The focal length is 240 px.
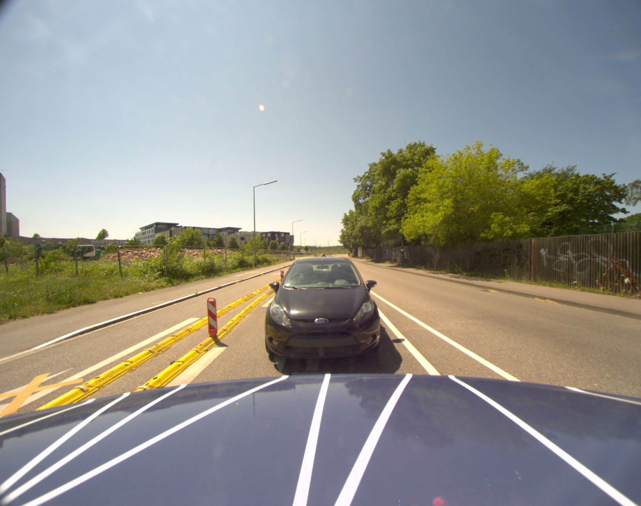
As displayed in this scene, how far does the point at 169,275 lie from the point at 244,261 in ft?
34.1

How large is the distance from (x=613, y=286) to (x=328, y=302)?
10.5 meters

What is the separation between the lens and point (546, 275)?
9965mm

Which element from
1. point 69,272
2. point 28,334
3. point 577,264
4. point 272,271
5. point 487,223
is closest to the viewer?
point 28,334

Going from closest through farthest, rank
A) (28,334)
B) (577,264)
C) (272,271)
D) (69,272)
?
(28,334) → (577,264) → (69,272) → (272,271)

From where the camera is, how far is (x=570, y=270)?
9.01 m

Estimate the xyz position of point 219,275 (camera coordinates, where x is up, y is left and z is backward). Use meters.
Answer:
(-1.53, 6.85, -16.53)

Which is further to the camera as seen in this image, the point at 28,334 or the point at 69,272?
the point at 69,272

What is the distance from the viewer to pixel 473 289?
1089 cm

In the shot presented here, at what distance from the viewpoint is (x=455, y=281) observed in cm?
1256

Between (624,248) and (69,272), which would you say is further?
(69,272)

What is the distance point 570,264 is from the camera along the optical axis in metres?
9.00

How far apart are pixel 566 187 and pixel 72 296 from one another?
222 ft

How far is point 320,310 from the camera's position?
340 cm

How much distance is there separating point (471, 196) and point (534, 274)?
7.45 meters

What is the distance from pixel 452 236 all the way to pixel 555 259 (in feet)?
17.6

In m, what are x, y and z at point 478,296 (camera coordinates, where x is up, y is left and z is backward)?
(-1.70, -6.19, -9.16)

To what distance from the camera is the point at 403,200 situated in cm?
2136

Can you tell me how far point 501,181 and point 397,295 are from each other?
36.7ft

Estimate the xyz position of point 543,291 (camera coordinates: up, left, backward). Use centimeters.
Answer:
(-151, -885, -924)

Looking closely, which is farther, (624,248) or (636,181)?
(636,181)

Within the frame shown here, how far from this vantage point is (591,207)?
41704 millimetres

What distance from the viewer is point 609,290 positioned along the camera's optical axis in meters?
7.79
